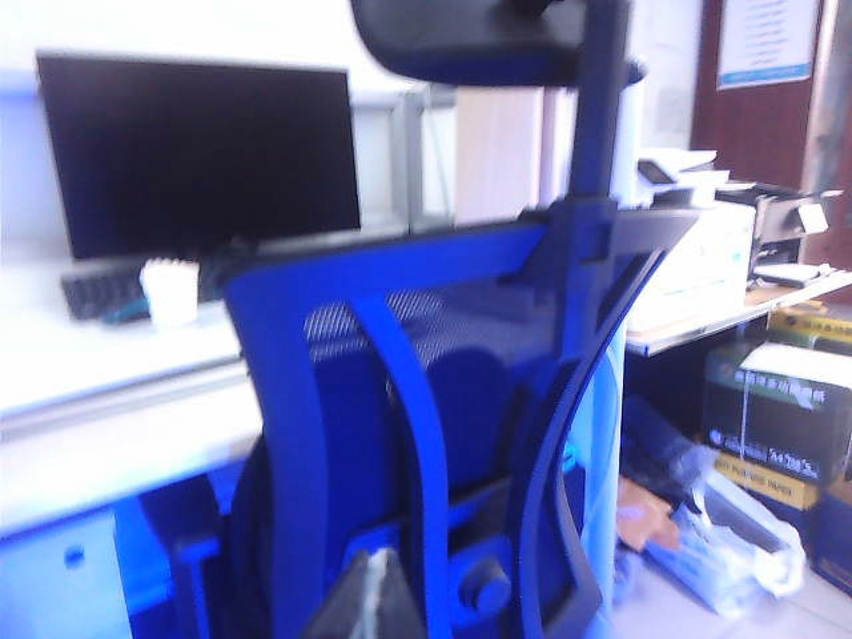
The real width of the dark monitor is roughly 0.317 m.
End to end, the dark monitor spans about 0.494 m.
The dark monitor lies at roughly 1.034 m from the camera.
